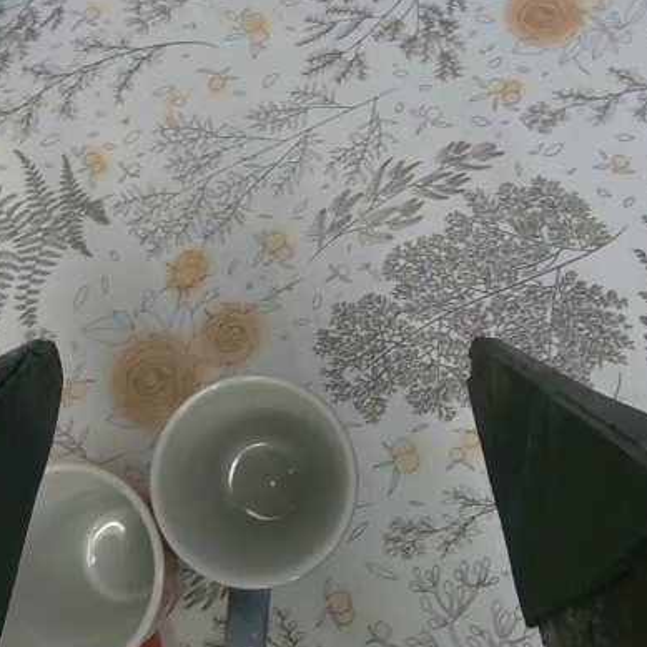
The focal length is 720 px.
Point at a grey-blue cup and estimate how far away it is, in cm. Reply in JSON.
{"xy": [251, 461], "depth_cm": 32.3}
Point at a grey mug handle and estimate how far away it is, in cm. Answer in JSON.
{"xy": [246, 611], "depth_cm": 27.4}
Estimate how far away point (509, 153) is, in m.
0.361
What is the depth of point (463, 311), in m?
0.338
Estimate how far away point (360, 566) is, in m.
0.307
